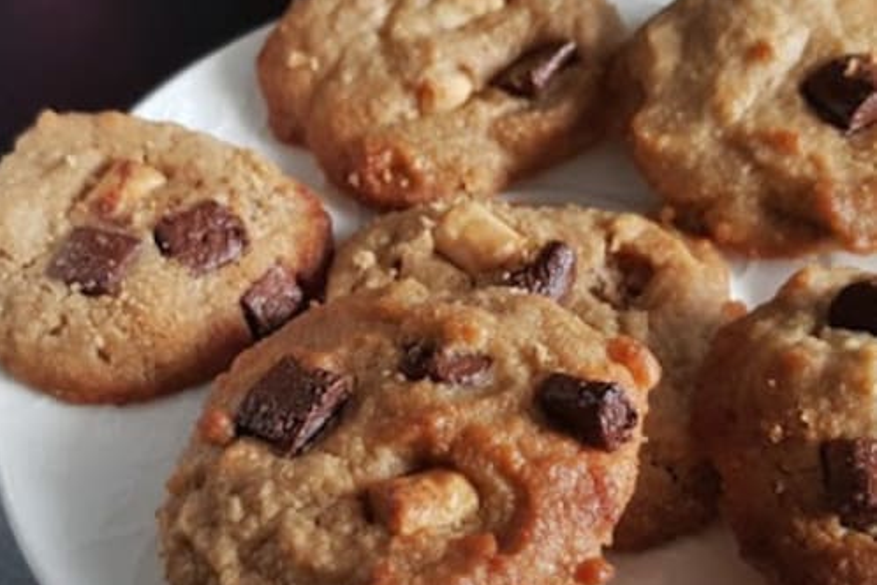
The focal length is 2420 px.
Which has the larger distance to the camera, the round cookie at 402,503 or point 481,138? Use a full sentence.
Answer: Checking the round cookie at 402,503 against point 481,138, the farther from the camera turns out to be point 481,138.
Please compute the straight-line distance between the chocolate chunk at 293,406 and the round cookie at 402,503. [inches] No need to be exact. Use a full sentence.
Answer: The distance from the chocolate chunk at 293,406 to the round cookie at 402,503 is 1 in.
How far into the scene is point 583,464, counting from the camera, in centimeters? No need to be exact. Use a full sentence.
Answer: From where the picture was taken, point 583,464 is about 32 cm away.
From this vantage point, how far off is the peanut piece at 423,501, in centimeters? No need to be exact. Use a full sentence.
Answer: The peanut piece at 423,501 appears at a camera distance of 32 cm.
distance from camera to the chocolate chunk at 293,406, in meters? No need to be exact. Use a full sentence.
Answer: The chocolate chunk at 293,406 has a depth from the camera of 0.34 m.
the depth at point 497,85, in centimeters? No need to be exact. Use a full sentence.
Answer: From the lens, point 497,85 is about 40 cm away.
